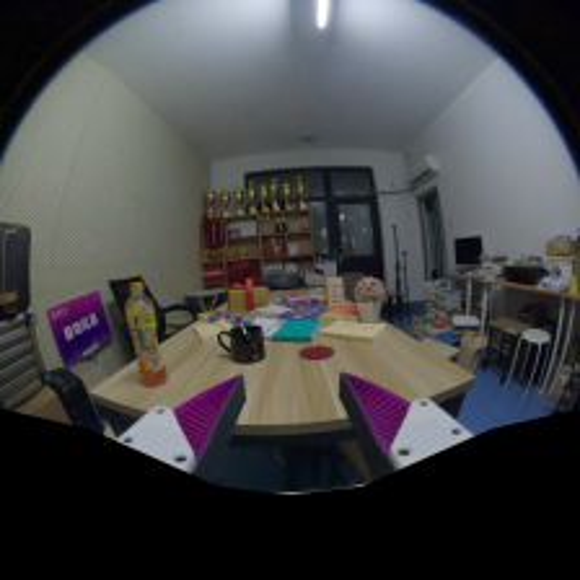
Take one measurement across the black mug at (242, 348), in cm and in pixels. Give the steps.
Real size ~ 7.8 cm
Edges: (239, 329), (245, 360)
Size in pixels = sqrt((245 - 239)**2 + (360 - 329)**2) = 32 px
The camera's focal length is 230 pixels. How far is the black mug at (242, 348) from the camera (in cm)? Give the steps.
Distance = focal length * real size / size in pixels = 230 * 7.8 / 32 = 56.1 cm
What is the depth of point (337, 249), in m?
3.75
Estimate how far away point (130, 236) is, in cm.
175.2
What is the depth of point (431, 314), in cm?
223.9
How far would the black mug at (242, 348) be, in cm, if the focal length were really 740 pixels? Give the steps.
Distance = focal length * real size / size in pixels = 740 * 7.8 / 32 = 180.4 cm
